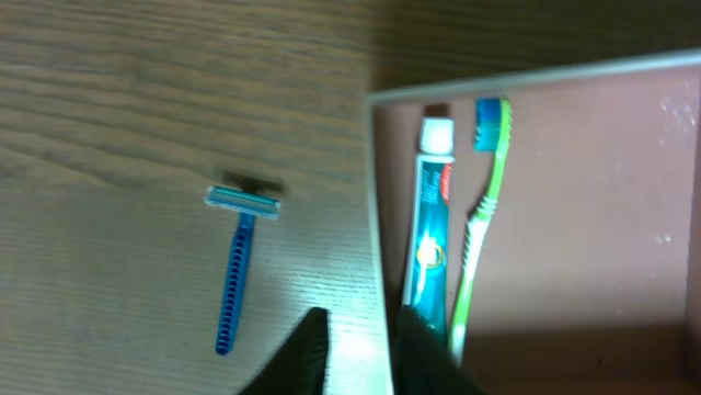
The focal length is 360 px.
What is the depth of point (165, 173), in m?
0.225
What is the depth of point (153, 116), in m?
0.218
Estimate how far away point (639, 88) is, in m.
0.197
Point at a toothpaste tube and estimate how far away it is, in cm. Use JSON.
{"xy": [427, 264], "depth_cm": 20.7}
